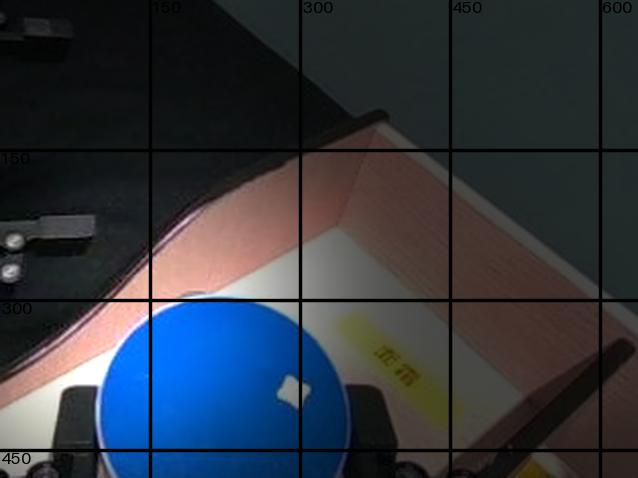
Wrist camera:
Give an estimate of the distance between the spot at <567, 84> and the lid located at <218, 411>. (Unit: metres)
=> 0.329 metres
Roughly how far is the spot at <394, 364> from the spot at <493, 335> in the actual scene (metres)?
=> 0.036 metres
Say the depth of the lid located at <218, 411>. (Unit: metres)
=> 0.150 metres
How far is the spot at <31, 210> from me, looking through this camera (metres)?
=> 0.405 metres
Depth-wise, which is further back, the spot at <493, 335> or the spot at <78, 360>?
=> The spot at <493, 335>
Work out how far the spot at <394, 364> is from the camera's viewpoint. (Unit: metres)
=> 0.291 metres
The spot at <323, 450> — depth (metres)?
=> 0.150 metres
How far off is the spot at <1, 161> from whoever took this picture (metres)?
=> 0.422 metres
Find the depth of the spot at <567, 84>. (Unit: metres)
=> 0.425 metres
